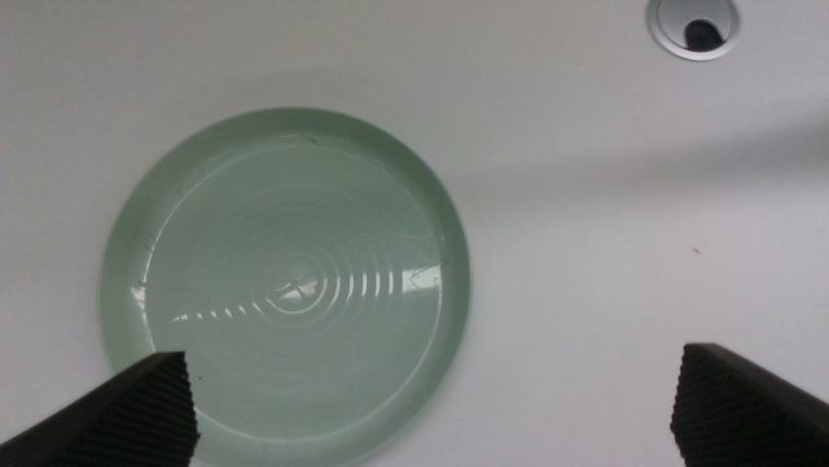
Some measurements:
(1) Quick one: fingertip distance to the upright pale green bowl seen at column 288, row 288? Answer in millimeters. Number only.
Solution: 211
